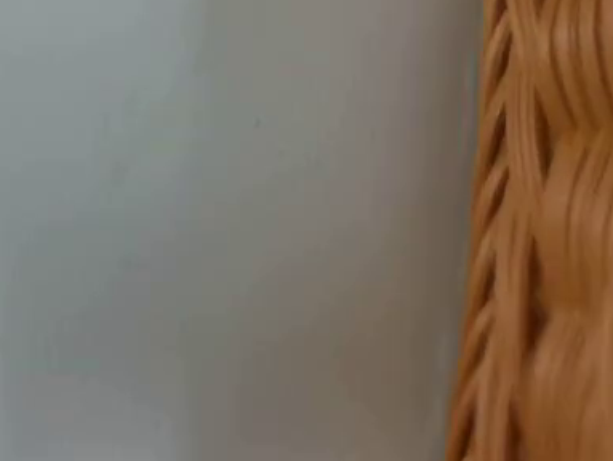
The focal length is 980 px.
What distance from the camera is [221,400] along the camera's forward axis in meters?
0.154

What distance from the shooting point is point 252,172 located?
0.516ft

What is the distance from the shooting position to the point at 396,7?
169 mm

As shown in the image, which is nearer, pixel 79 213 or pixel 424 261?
pixel 79 213

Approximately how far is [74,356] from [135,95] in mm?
40

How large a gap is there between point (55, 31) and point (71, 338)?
4.5 cm

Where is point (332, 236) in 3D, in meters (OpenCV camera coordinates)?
(0.004, 0.001, 0.163)

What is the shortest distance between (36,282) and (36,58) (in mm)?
32

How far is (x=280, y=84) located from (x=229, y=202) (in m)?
0.021

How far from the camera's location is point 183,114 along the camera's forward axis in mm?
152

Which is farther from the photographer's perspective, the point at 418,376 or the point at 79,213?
the point at 418,376

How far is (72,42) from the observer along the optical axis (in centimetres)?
14.5

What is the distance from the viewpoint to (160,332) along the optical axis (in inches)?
5.91

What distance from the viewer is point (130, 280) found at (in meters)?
0.148

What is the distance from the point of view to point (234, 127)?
0.512 feet

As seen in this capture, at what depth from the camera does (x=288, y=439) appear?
15.9 centimetres

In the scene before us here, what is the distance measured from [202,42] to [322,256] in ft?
0.129

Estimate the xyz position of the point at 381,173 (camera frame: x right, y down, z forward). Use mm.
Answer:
(13, -9, 167)

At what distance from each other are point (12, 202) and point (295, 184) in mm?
46

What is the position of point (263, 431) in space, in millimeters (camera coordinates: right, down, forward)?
(-7, 33, 158)
